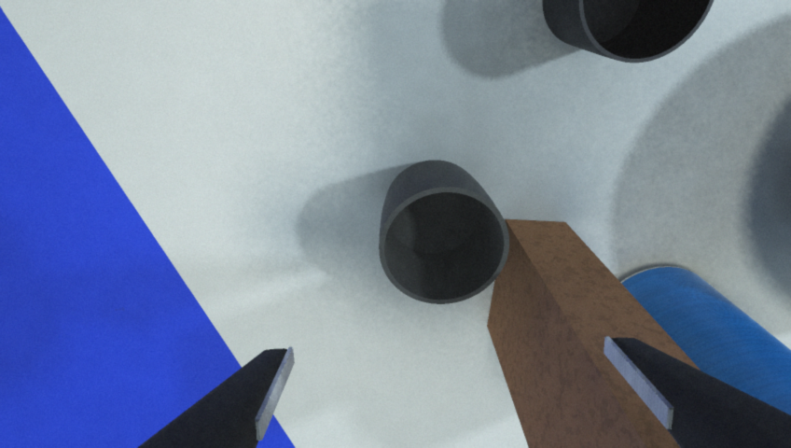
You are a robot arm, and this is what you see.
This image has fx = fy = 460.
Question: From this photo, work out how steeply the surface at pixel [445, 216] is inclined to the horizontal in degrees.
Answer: 0°

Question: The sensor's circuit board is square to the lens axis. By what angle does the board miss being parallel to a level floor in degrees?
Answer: 24°

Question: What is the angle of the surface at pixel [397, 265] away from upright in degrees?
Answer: 1°

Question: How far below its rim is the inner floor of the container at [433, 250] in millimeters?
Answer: 33 mm

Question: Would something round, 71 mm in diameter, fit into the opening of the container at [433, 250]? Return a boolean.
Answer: false

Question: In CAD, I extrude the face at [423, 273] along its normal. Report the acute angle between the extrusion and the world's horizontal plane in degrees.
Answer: 2°

